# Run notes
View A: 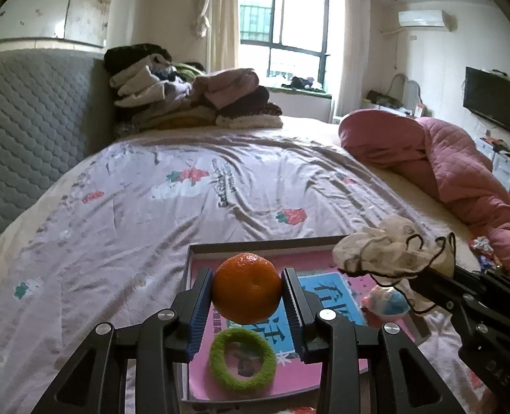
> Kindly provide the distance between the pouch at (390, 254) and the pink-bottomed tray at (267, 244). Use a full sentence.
The real-world distance between the pouch at (390, 254) and the pink-bottomed tray at (267, 244) is approximately 9.5 inches.
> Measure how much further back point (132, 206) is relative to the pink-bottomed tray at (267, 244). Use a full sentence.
Subtracting the depth of the pink-bottomed tray at (267, 244) from that of point (132, 206) gives 3.4 inches.
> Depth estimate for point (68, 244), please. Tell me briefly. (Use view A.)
Point (68, 244) is at a depth of 11.8 inches.
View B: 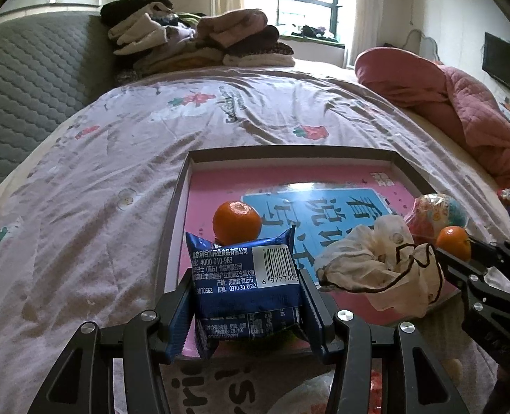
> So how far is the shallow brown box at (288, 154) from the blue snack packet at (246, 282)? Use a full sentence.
The distance of the shallow brown box at (288, 154) from the blue snack packet at (246, 282) is about 8.2 inches.
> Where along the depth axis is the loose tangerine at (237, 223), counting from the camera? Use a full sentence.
The camera depth at the loose tangerine at (237, 223) is 6.6 inches.
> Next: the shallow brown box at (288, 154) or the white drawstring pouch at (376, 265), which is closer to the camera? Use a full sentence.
In the depth comparison of the shallow brown box at (288, 154) and the white drawstring pouch at (376, 265), the closer one is the white drawstring pouch.
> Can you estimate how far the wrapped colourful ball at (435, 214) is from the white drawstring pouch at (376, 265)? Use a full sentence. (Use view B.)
The Euclidean distance from the white drawstring pouch at (376, 265) to the wrapped colourful ball at (435, 214) measures 4.6 inches.
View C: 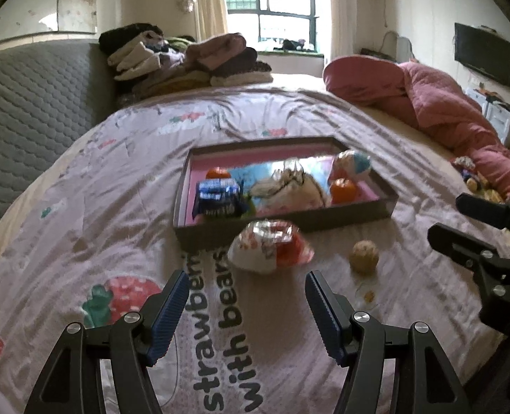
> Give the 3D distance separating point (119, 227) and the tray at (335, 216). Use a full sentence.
A string stretched from point (119, 227) to the tray at (335, 216) would measure 11.6 inches.
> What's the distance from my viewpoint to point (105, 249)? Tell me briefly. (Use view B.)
The camera is separated from point (105, 249) by 6.8 inches.
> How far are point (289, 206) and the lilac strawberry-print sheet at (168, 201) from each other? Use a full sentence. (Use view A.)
Point (289, 206) and the lilac strawberry-print sheet at (168, 201) are 10.5 inches apart.
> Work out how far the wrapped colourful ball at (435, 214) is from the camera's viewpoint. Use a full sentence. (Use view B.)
The wrapped colourful ball at (435, 214) appears at a camera distance of 6.2 inches.
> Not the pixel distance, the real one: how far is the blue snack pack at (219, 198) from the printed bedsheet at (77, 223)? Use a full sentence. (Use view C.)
The distance of the blue snack pack at (219, 198) from the printed bedsheet at (77, 223) is about 10.3 inches.
